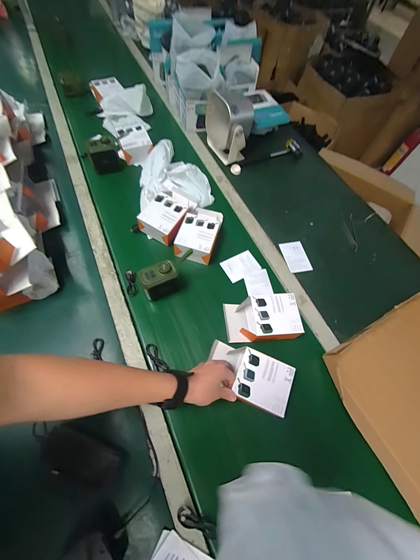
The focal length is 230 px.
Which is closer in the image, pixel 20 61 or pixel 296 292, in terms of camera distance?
pixel 296 292

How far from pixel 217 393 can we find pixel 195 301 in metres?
0.239

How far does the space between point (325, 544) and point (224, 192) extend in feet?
2.552

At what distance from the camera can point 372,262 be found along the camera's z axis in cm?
68.0

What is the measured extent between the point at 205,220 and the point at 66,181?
498 millimetres

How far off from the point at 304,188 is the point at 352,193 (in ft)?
0.548

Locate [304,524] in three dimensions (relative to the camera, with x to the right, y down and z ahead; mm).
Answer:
(56, 144, 136)

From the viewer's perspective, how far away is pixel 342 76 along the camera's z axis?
5.026 feet

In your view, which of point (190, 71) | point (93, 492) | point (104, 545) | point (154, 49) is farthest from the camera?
point (154, 49)

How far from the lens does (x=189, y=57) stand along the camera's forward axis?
2.338ft

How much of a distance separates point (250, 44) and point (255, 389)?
3.678 ft

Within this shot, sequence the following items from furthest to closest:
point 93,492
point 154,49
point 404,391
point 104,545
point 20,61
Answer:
point 20,61 → point 154,49 → point 404,391 → point 93,492 → point 104,545

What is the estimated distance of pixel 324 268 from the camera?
2.221ft

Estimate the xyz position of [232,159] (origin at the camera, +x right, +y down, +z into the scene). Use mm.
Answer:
(77, -418, 804)

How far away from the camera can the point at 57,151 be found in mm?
827

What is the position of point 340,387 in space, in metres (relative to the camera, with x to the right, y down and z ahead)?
(0.276, 0.229, 0.493)

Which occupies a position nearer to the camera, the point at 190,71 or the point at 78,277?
the point at 78,277

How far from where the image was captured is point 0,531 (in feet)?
1.324

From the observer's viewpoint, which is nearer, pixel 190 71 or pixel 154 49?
pixel 190 71

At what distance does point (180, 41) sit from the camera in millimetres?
755

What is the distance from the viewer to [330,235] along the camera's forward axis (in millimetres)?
718

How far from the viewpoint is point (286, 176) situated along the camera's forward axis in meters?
0.794

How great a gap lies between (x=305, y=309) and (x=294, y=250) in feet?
0.591
